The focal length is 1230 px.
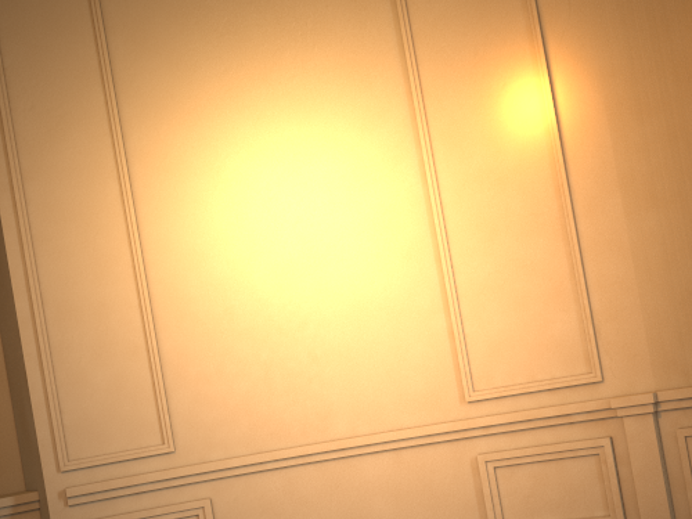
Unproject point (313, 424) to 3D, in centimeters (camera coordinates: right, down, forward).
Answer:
(-16, 84, 622)

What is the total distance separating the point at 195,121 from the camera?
640 cm

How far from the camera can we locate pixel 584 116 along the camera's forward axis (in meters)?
5.73

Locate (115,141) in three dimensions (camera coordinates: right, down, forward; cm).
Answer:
(-117, -59, 637)

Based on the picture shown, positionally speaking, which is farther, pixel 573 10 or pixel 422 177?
pixel 422 177

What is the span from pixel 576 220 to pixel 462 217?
58 cm

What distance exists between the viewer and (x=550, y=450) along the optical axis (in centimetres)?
580

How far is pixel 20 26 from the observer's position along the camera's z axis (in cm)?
640

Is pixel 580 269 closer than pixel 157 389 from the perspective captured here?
Yes

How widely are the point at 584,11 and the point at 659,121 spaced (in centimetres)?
64

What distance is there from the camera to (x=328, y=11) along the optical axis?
6330mm

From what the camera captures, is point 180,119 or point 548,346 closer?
point 548,346

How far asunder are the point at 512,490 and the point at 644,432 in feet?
2.48

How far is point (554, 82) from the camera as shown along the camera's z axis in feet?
19.1

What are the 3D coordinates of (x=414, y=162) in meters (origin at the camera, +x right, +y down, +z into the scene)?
(0.34, -0.48, 6.16)

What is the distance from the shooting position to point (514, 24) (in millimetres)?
5930

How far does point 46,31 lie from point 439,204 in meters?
2.20

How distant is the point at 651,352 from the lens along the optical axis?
5.55 meters

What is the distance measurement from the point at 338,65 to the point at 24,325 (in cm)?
205

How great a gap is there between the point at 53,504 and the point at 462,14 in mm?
3153

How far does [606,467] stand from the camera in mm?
5671
